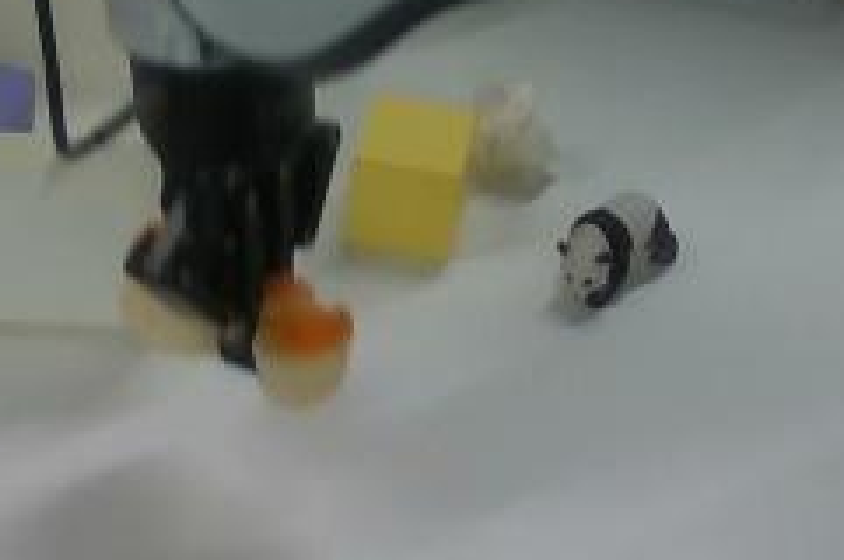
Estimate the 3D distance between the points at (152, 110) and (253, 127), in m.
0.043
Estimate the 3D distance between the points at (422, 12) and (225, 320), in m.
0.273
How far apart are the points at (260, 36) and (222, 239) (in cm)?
22.3
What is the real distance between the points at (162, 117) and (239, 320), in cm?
11.6
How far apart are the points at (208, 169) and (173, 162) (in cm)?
1.6
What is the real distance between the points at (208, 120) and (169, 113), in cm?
1.6
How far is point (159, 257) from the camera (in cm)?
87.1
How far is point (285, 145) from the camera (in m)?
0.864
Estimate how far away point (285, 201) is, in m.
0.912
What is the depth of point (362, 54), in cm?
69.2
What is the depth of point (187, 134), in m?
0.854
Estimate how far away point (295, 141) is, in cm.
86.8
